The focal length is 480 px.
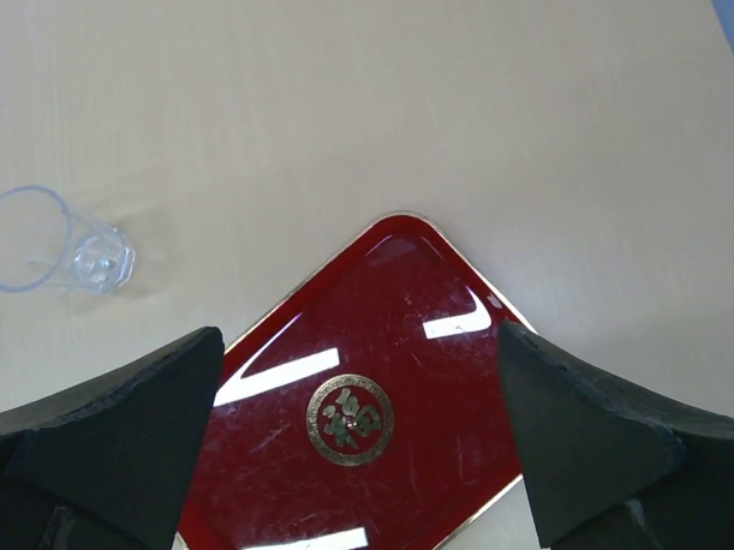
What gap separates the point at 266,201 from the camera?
1.082 feet

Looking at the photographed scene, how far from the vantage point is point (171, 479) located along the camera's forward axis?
0.368ft

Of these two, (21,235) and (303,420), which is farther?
(21,235)

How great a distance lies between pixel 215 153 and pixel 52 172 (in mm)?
131

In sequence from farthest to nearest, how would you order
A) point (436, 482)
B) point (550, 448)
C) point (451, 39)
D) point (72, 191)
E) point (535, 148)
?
1. point (72, 191)
2. point (451, 39)
3. point (535, 148)
4. point (436, 482)
5. point (550, 448)

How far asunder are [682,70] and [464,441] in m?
0.279

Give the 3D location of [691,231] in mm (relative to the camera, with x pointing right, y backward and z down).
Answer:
(200, -286, -27)

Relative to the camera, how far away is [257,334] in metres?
0.305

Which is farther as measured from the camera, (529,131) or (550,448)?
(529,131)

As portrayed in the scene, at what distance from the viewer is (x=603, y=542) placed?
0.265 ft

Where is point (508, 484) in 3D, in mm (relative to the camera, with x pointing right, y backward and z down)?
(78, -260, 116)

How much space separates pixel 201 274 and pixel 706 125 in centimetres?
34.6

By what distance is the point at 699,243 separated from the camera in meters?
0.284

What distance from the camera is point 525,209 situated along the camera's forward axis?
0.995 feet

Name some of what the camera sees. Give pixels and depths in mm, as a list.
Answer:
- tray [469, 392]: 286 mm

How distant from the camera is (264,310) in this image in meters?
0.316

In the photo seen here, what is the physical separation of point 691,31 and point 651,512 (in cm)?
35.8

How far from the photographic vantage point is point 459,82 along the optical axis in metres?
0.326
